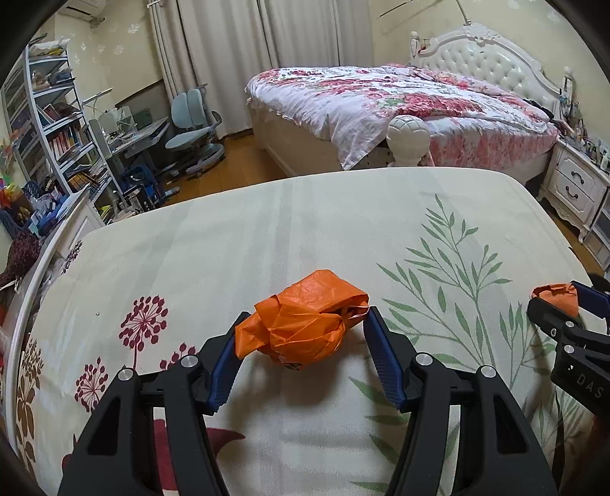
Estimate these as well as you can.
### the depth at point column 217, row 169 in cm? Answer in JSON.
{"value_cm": 187.8}

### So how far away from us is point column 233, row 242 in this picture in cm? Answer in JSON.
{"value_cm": 19.8}

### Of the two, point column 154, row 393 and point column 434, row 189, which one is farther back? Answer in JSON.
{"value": "point column 434, row 189"}

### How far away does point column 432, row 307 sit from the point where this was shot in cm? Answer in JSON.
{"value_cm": 13.0}

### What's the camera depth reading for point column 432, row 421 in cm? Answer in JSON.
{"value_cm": 4.5}

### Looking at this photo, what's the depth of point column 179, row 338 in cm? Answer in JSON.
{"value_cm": 14.0}

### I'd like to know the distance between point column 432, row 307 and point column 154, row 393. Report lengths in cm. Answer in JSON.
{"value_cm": 15.1}

